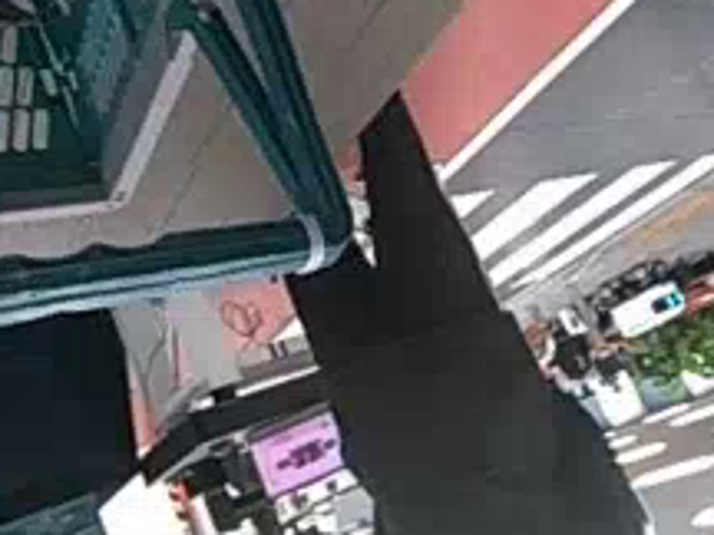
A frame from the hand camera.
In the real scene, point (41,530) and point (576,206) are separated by 3.63 metres, point to point.
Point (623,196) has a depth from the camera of 4.87 metres.
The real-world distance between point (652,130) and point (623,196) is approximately 1.14 metres.
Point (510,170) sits 3.55 metres from the camera.
